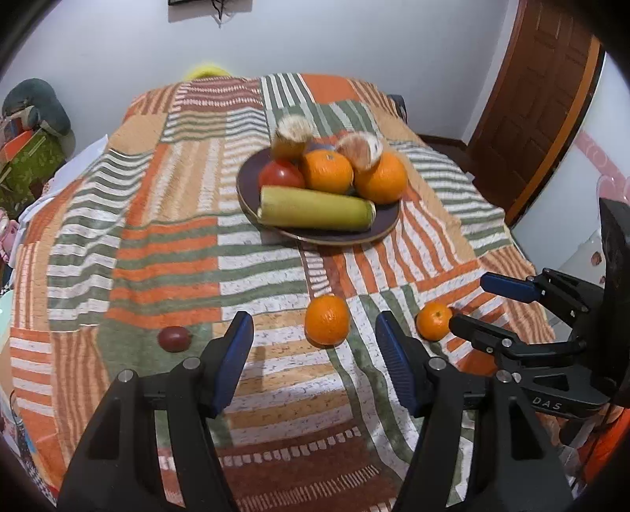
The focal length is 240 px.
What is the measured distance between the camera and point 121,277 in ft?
0.58

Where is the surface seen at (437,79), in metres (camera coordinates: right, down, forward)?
(0.876, -1.253, 1.241)

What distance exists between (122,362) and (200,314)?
0.08 meters

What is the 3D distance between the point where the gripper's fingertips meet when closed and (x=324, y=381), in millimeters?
57

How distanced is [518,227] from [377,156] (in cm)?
128.4

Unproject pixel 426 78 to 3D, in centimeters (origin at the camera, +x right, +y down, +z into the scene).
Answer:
(77.6, -122.7, 122.8)

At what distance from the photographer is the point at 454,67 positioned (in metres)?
1.15

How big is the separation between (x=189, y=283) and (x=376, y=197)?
8.34 inches

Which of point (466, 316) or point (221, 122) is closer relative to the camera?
point (466, 316)

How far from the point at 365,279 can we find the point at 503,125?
2.11 meters

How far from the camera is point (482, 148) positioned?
1593 mm

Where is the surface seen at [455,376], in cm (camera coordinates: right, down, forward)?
(4.8, 4.2, 6.5)

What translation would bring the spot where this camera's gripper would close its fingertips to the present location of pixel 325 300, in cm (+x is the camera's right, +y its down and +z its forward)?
(0.8, -0.2, 3.9)

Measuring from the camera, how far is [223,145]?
32.6 cm

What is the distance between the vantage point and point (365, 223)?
230 mm

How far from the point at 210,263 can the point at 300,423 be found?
0.15m

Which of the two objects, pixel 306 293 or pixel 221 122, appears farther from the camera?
pixel 221 122

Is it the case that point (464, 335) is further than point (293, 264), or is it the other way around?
point (293, 264)

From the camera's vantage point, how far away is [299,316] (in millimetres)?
189

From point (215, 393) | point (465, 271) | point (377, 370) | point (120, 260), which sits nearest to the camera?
point (215, 393)

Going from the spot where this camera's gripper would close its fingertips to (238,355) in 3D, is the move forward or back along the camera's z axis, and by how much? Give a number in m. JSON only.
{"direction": "back", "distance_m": 0.037}

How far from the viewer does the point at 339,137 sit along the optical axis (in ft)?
1.22

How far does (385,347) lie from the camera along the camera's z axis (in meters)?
0.10

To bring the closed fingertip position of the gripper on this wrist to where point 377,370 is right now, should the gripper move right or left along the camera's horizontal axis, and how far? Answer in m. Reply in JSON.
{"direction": "right", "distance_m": 0.046}

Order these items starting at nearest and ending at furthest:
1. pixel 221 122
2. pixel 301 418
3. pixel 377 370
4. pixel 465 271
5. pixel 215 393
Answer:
pixel 215 393
pixel 301 418
pixel 377 370
pixel 465 271
pixel 221 122

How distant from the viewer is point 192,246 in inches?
8.27

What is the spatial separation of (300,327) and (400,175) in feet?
0.64
